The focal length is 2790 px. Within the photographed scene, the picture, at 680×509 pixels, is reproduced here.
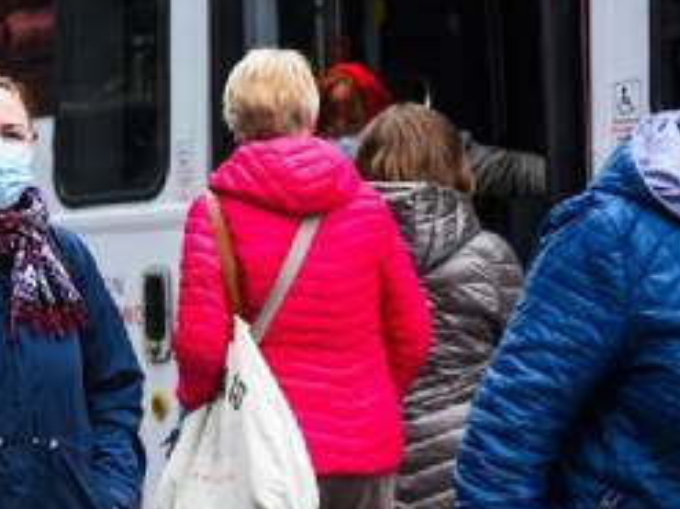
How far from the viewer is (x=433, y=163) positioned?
686 cm

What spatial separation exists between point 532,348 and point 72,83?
541 centimetres

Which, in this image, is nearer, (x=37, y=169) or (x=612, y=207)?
(x=612, y=207)

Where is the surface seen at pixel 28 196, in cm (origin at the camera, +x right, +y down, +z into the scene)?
(-55, -10, 496)

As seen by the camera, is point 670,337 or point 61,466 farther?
point 61,466

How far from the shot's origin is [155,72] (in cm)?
866

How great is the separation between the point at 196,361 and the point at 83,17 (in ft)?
9.30

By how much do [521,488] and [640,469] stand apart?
0.53 ft

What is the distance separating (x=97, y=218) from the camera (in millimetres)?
8889

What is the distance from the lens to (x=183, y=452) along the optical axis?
655 centimetres

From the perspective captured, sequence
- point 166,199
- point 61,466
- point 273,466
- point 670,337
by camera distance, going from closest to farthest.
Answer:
point 670,337, point 61,466, point 273,466, point 166,199

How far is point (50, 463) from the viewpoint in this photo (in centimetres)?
476

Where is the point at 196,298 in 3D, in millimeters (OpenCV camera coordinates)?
(-335, 103, 6548)

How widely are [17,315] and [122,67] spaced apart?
13.4 feet

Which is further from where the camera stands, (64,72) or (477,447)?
(64,72)

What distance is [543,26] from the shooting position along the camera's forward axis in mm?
6924

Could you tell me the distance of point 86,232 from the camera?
29.3 ft

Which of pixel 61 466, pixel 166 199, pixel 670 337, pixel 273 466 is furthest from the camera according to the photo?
pixel 166 199

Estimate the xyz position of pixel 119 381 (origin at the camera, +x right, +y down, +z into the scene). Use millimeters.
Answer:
(-395, 228, 5010)

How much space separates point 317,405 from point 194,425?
29 cm

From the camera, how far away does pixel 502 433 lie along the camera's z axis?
386cm

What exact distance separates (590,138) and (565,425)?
2.97m

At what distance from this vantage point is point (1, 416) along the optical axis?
4.73 meters
